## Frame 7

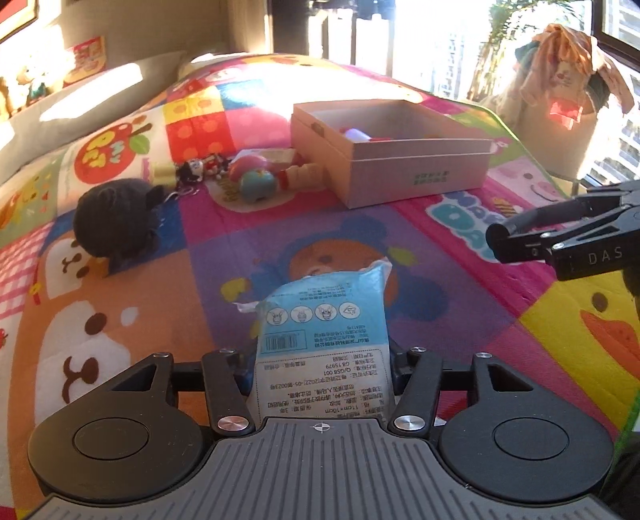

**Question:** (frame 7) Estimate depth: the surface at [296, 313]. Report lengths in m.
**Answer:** 0.122

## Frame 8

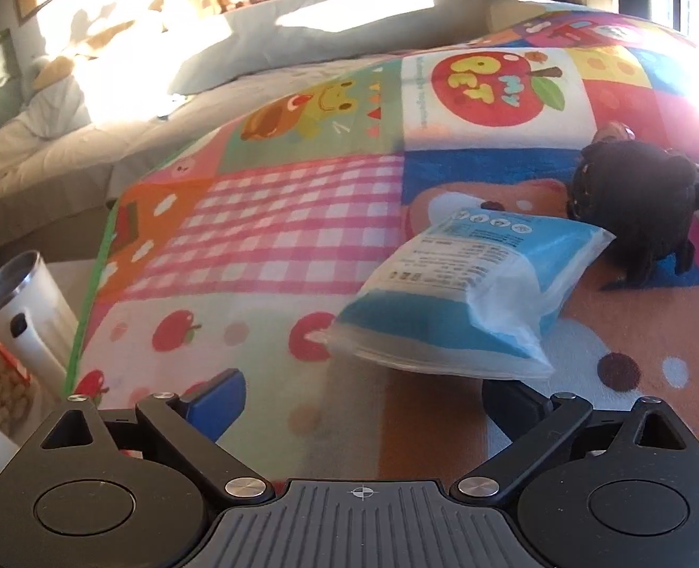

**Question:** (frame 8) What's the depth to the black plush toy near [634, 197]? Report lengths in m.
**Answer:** 0.152

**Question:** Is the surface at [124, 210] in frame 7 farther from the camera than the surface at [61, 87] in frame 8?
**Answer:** No

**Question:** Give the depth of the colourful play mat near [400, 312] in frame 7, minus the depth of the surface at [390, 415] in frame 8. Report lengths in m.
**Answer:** 0.045

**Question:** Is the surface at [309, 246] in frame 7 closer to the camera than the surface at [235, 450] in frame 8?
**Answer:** No

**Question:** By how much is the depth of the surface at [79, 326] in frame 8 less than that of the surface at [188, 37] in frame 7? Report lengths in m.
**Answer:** 0.834

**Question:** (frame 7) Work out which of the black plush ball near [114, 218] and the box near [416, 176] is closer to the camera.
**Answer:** black plush ball

